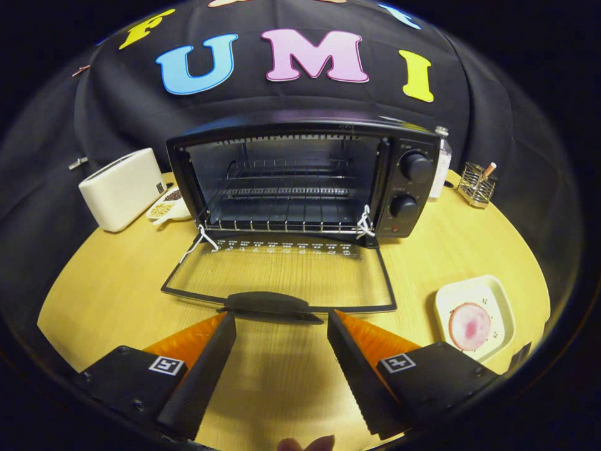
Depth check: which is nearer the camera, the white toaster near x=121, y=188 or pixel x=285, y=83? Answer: The white toaster near x=121, y=188.
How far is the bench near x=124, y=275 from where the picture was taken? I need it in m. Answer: 0.233 m.
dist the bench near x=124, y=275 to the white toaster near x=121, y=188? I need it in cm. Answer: 21.8 cm.
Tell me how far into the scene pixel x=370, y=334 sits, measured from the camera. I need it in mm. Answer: 104 mm.
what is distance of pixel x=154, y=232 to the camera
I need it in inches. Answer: 12.6 in.
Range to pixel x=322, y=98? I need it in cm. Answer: 54.5 cm.
